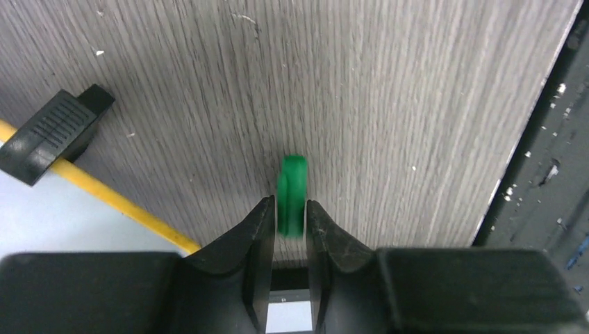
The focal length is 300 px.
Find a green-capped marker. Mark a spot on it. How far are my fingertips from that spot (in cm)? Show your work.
Where the fingertips would meet: pixel (289, 205), depth ≈ 14.9 cm
Green-capped marker: pixel (291, 196), depth ≈ 13.7 cm
Ahead = object depth - fingertip depth = 13.7 - 14.9 = -1.2 cm
Right of the fingertips ≈ 0.1 cm
Down from the fingertips ≈ -0.5 cm
Distance = √(ahead² + right² + down²) = √((-1.2)² + 0.1² + (-0.5)²) = 1.3 cm
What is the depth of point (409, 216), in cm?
16.6
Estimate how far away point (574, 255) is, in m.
0.190
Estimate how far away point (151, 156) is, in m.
0.136
